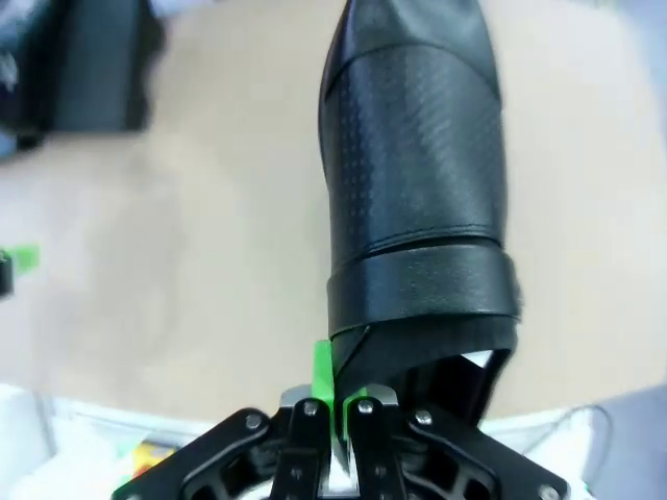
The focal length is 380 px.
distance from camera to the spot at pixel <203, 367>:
443 millimeters.
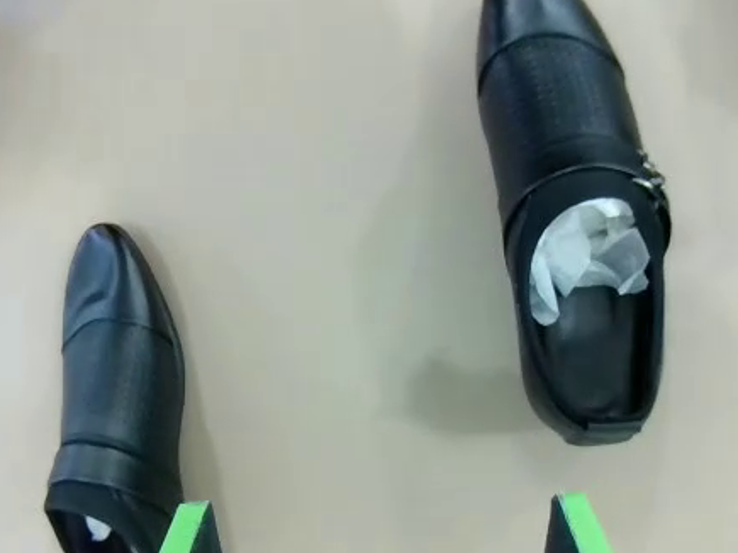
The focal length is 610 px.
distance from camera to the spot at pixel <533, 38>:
304 millimeters.
